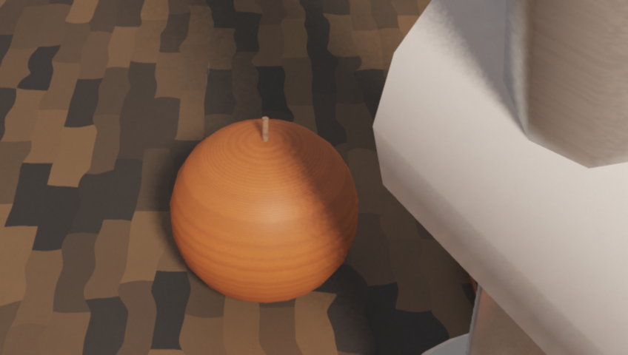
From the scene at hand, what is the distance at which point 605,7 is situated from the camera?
0.187 meters

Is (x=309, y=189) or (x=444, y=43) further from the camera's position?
(x=309, y=189)

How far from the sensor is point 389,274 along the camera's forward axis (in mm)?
444

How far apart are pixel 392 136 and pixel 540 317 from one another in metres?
0.063

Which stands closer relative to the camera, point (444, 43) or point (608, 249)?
point (608, 249)

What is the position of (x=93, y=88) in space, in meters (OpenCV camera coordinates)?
(-0.121, -0.049, 0.555)

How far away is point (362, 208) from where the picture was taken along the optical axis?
1.575ft

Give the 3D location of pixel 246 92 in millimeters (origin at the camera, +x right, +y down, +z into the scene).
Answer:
(-37, -47, 558)

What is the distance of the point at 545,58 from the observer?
208 mm

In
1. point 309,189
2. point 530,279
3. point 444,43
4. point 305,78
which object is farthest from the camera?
point 305,78

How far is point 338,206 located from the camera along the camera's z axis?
395 millimetres

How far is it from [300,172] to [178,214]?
0.173 ft

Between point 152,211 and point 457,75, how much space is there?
257 millimetres

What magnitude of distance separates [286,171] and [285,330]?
0.071m

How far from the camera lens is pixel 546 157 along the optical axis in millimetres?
221

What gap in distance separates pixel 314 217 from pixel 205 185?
4.4 cm

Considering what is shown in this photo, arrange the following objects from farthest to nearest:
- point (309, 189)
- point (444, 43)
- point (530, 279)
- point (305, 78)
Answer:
point (305, 78) > point (309, 189) > point (444, 43) > point (530, 279)

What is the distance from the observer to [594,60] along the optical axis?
19.6cm

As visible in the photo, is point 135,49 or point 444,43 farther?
point 135,49

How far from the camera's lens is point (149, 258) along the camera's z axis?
447 mm

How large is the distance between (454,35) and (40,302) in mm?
245

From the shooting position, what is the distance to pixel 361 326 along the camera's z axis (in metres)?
0.418

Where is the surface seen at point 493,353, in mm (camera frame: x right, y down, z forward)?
(49, 48, 274)
